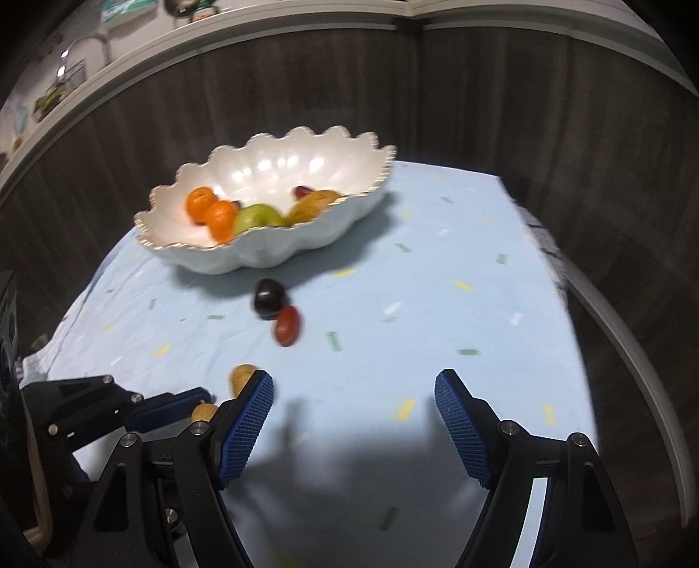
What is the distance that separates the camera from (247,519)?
0.100 meters

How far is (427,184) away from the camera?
32.1 centimetres

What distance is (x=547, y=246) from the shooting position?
0.232 meters

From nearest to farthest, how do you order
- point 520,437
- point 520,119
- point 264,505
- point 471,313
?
1. point 520,437
2. point 264,505
3. point 471,313
4. point 520,119

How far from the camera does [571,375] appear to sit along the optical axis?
0.133 meters

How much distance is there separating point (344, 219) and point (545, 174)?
0.303 meters

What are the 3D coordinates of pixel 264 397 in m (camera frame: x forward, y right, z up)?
(0.103, -0.037, -0.040)

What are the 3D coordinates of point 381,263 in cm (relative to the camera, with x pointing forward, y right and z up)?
(22.4, 2.3, 3.1)

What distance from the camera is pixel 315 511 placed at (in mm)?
105

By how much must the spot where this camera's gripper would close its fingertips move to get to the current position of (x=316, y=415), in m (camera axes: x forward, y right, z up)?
(0.014, -0.022, -0.029)

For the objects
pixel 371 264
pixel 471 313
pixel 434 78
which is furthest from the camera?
pixel 434 78

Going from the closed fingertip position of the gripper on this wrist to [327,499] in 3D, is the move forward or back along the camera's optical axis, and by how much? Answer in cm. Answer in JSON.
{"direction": "back", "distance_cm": 1.9}

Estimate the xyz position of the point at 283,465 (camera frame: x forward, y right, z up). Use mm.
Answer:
(123, -38, -90)

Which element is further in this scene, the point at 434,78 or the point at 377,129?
the point at 377,129

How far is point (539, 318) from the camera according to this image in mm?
168

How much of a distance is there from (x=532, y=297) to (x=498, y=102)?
0.325 metres

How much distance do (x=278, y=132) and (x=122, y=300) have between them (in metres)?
0.428

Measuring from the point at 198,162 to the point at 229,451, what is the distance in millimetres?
566

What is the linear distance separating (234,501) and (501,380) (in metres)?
0.172

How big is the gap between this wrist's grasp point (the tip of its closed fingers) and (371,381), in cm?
3.0

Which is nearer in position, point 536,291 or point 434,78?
point 536,291

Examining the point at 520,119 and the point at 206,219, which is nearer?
the point at 206,219

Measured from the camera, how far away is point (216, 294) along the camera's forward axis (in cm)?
21.3

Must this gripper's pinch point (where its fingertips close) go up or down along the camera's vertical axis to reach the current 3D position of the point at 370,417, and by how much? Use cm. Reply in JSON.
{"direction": "down", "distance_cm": 2.9}

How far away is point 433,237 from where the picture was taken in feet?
0.800

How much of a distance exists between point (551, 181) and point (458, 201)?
0.492 feet

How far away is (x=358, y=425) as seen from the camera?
0.451 feet
